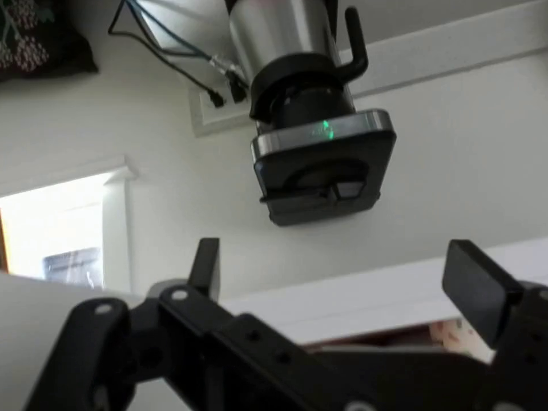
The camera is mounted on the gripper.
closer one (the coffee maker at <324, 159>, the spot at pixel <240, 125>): coffee maker at <324, 159>
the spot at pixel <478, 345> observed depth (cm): 34.1
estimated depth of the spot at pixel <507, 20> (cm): 80.4
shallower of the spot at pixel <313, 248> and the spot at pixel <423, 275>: spot at pixel <423, 275>
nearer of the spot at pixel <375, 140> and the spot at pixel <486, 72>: spot at pixel <375, 140>
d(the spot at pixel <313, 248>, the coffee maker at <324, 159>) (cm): 25.8
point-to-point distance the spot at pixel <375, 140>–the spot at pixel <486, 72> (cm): 44.1
